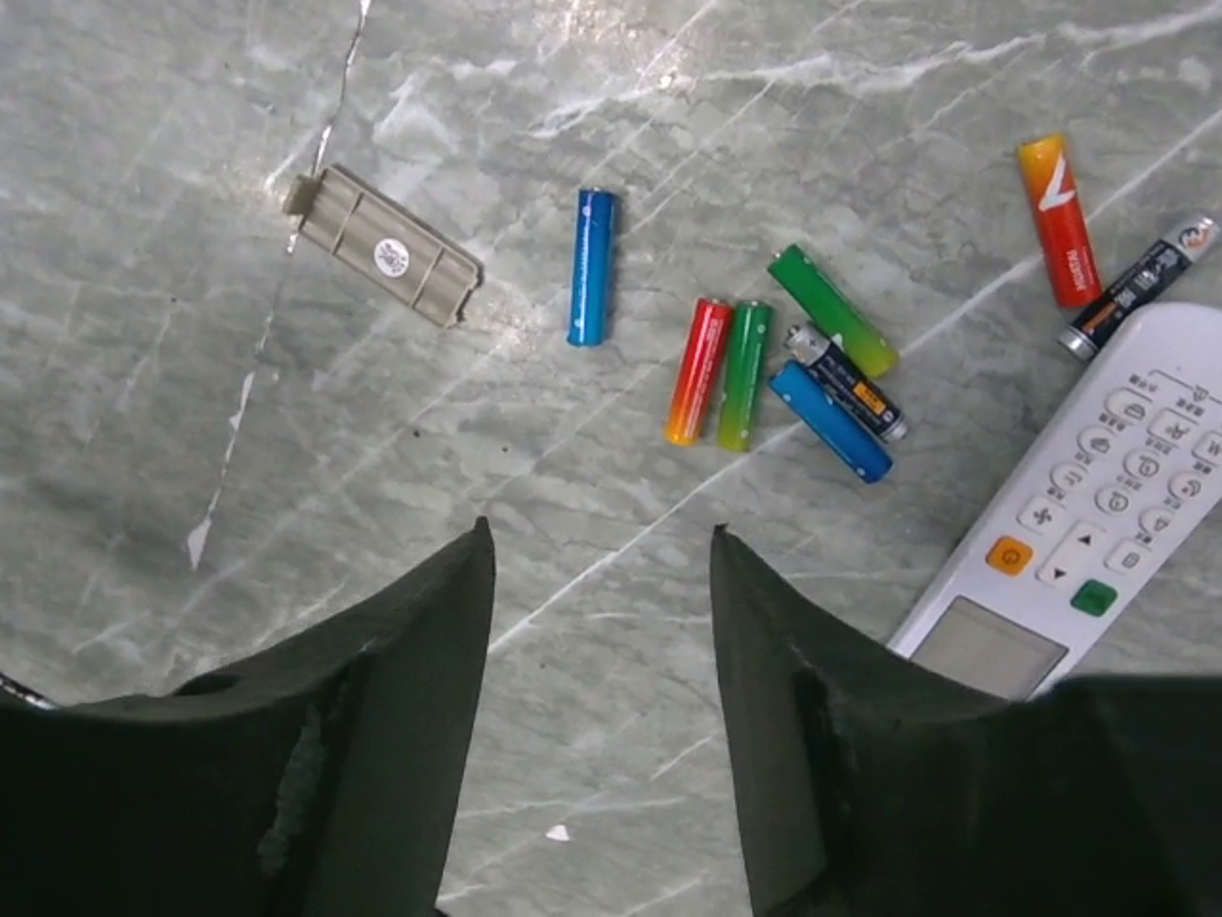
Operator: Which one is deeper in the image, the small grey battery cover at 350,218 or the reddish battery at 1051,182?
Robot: The small grey battery cover.
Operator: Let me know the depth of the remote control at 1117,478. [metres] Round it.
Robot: 0.19 m.
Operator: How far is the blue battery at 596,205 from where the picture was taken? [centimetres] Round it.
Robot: 20 cm.
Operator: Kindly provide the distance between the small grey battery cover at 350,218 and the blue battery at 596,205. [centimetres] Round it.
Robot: 8 cm.
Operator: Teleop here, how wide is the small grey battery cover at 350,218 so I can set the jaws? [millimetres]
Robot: 24 mm.
